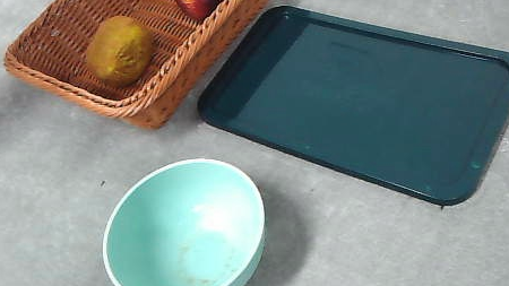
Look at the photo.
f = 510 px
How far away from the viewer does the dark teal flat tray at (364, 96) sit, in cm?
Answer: 45.7cm.
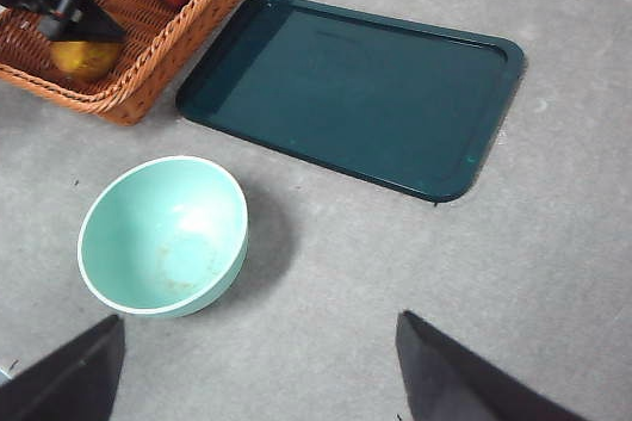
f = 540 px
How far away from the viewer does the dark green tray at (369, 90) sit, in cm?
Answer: 45.0cm.
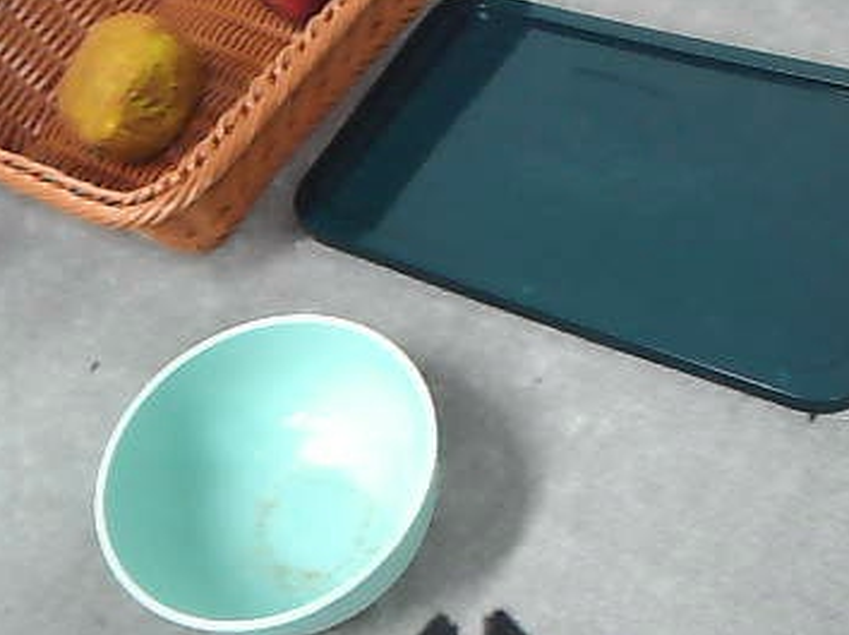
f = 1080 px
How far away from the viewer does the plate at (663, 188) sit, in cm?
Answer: 45.6cm.
